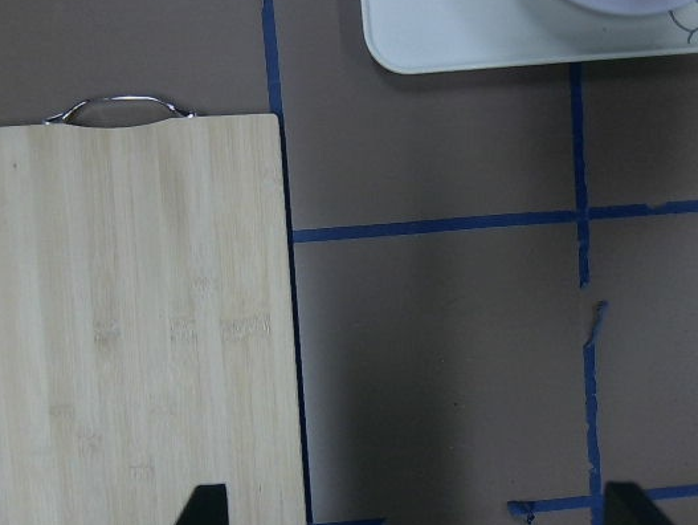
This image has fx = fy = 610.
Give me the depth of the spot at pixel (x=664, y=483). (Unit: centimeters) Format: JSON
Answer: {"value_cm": 50.5}
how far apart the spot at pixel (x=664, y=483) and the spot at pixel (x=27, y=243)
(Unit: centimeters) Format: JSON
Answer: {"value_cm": 54.6}
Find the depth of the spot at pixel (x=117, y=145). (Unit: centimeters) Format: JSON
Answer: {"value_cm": 47.0}
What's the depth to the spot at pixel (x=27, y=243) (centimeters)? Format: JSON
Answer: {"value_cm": 46.7}
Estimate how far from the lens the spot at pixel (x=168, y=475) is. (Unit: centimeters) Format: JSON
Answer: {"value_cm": 47.6}
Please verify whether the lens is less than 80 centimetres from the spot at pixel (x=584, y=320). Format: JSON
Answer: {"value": true}
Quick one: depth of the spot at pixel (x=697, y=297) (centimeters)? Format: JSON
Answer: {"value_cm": 50.0}
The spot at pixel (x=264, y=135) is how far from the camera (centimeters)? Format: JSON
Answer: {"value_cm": 47.4}
